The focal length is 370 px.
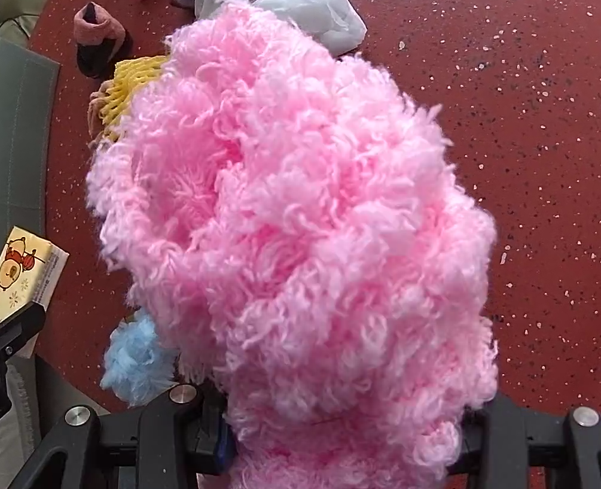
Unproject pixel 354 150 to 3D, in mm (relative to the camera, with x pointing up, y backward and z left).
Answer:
(17, -64, -10)

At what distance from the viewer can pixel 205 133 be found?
0.072m

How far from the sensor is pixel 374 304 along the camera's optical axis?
6.1 cm

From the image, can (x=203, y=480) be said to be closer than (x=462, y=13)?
Yes

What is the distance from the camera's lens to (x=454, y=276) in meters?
0.062

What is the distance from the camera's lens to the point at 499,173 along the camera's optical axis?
0.195 meters

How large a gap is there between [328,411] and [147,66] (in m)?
0.232

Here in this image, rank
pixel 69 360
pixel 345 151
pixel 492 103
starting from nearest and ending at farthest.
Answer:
pixel 345 151 < pixel 492 103 < pixel 69 360

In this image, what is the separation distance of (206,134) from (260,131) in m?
0.013

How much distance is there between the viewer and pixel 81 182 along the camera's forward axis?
304 millimetres

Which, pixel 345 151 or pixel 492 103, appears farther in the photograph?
pixel 492 103

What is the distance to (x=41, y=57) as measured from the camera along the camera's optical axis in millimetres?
301

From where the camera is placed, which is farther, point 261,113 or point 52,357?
point 52,357

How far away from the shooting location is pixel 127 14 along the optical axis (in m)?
0.293

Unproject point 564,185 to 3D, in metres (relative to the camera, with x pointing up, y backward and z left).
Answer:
(0.035, -0.180, -0.160)

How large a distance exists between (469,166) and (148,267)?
0.193 meters

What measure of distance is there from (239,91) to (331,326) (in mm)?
49

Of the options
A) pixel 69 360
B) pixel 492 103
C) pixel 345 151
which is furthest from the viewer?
pixel 69 360

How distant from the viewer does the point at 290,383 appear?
0.064 m

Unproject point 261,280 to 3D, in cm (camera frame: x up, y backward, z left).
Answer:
(-0.6, -6.4, 0.7)

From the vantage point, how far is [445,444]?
0.207ft

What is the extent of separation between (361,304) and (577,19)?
270 millimetres

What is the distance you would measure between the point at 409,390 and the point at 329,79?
6.4cm
